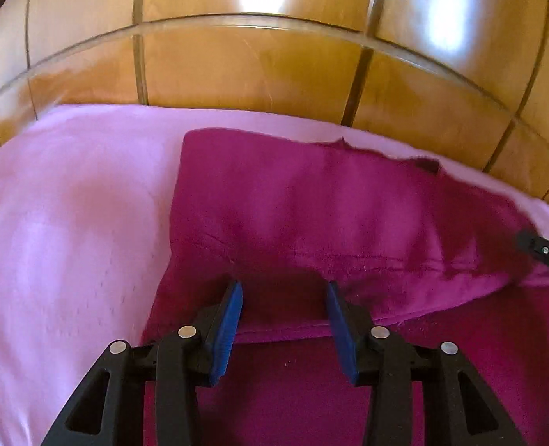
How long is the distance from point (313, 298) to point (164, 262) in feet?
0.35

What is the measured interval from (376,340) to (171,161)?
0.25m

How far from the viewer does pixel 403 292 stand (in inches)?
5.31

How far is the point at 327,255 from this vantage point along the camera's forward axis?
146mm

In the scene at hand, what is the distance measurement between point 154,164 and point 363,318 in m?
0.25

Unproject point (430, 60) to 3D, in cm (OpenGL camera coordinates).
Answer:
(27.5, 29.6, -28.8)

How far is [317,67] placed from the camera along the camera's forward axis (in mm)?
342

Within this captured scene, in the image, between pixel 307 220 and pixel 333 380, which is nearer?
pixel 333 380

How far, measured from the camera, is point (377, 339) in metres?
0.07

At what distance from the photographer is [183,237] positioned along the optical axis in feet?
0.46

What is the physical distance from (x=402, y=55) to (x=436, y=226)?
33.6cm

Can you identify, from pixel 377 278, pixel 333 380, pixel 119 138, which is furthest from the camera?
pixel 119 138

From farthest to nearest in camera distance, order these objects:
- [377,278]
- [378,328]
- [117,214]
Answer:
[117,214], [377,278], [378,328]

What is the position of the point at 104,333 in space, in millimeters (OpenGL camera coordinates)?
(-111, -70, -115)

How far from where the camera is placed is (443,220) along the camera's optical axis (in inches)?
6.68

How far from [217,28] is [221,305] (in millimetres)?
417

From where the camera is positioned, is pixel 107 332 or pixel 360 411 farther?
pixel 107 332

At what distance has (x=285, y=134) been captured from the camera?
1.068 ft

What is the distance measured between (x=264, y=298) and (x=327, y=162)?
0.12 metres

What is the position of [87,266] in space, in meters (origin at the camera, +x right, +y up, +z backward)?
(-0.146, -0.033, -0.143)

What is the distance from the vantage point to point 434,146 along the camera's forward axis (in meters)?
0.41

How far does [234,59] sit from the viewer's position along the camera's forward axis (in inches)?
13.36

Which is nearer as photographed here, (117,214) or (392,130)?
(117,214)
